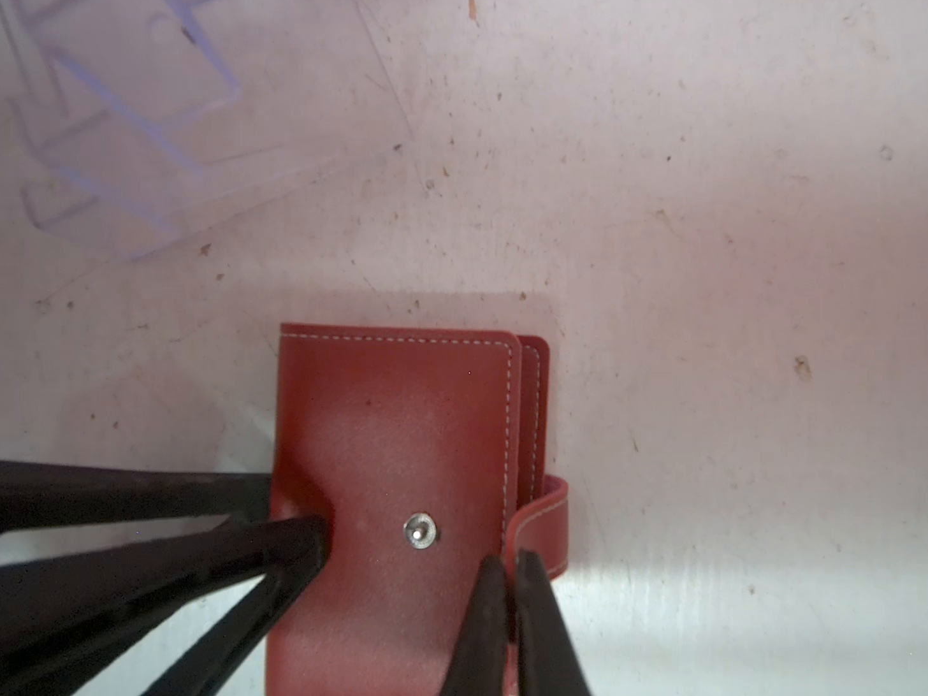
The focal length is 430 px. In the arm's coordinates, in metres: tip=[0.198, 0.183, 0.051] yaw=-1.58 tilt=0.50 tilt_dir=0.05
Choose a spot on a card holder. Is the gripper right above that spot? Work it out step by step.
Card holder: at (394, 429)
Where the gripper would land: (501, 536)
Error right in the image ≈ -0.029 m
Error up in the image ≈ 0.027 m
Image right, in the arm's axes = (cos(yaw), sin(yaw)) = (cos(-1.58), sin(-1.58)) = (-0.009, -1.000)
Image up, in the arm's axes = (-sin(yaw), cos(yaw)) = (1.000, -0.009)
Move = error right × image right + error up × image up = -0.029 × (-0.009, -1.000) + 0.027 × (1.000, -0.009) = (0.027, 0.029) m
Target = tip + move = (0.198, 0.183) + (0.027, 0.029) = (0.225, 0.212) m
Distance to move = √(0.027² + 0.029²) = 0.040 m
Lined up (within 0.02 m)? 0.040 ≥ 0.02, so no
